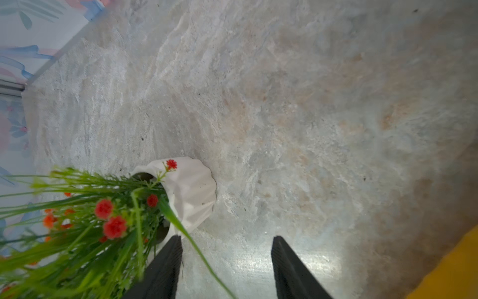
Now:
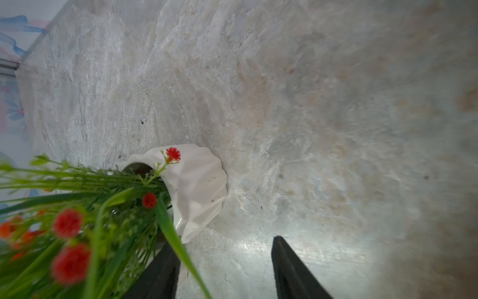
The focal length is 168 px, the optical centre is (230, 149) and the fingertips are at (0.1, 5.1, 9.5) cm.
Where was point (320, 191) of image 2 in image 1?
[290, 193]
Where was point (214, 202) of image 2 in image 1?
[205, 205]
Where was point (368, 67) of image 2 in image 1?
[318, 97]
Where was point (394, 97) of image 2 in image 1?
[338, 119]
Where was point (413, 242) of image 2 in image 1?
[360, 230]
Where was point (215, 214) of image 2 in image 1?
[206, 216]
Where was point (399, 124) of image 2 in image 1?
[343, 139]
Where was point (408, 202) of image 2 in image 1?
[354, 199]
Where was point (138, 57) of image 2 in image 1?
[140, 84]
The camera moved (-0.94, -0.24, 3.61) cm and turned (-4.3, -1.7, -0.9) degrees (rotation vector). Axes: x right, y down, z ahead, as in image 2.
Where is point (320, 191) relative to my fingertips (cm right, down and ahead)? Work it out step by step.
Same point in image 1: (290, 193)
Lens distortion: small
Without the rotation = (290, 193) rotated by (4.3, 1.7, 0.9) degrees = (294, 181)
Shift in x = 294 − 320 = -26 px
Pixels from centre = 294 − 230 = 64 px
Depth = (focal length × move right − pixels from centre × move ahead) / shift = (168 × (-0.94) − 64 × 3.61) / (-26) = (-157.92 − 231.04) / (-26) = -388.96 / (-26) = 15.0 cm
Right of the camera ≈ 8.0 cm
Down from the camera ≈ 3.5 cm
Offset = (right, down, depth) − fingertips = (8.0, 3.5, 15.0) − (0.1, 5.1, 9.5) = (7.9, -1.6, 5.5) cm
Would the fingertips close on that exact spot? no
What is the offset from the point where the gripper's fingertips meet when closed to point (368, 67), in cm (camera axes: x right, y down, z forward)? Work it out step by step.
Same point in image 1: (318, 97)
Lens distortion: small
Without the rotation = (318, 97) rotated by (4.3, 1.7, 0.9) degrees = (328, 83)
Shift in x = 328 − 368 = -40 px
Pixels from centre = 328 − 230 = 98 px
Depth = (focal length × move right − pixels from centre × move ahead) / shift = (168 × (-0.94) − 98 × 3.61) / (-40) = (-157.92 − 353.78) / (-40) = -511.7 / (-40) = 12.8 cm
Right of the camera ≈ 10.5 cm
Down from the camera ≈ -5.9 cm
Offset = (right, down, depth) − fingertips = (10.5, -5.9, 12.8) − (0.1, 5.1, 9.5) = (10.4, -11.0, 3.3) cm
Would the fingertips close on that exact spot? no
